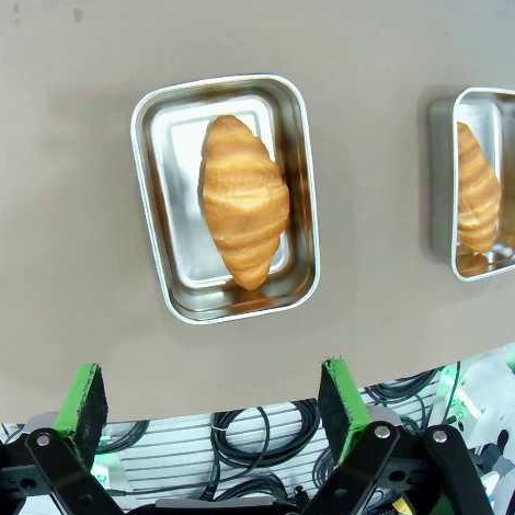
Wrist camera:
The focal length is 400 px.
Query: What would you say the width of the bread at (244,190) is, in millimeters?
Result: 67 millimeters
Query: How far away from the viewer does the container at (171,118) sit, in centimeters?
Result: 31.4 centimeters
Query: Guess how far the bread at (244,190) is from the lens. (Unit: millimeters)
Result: 291 millimeters
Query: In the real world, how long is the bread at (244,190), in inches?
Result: 5.3 inches
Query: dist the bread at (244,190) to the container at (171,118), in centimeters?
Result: 8.9 centimeters
